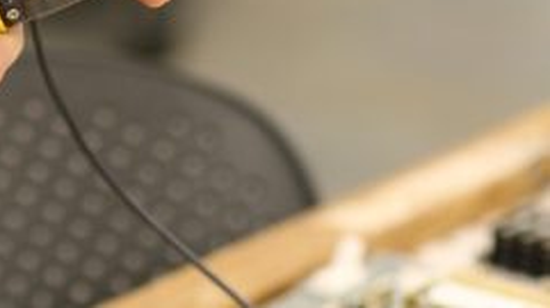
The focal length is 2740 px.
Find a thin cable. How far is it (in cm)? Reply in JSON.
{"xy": [117, 185], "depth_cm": 97.0}
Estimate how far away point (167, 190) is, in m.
1.054
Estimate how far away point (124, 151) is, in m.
1.066
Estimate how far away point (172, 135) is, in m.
1.069
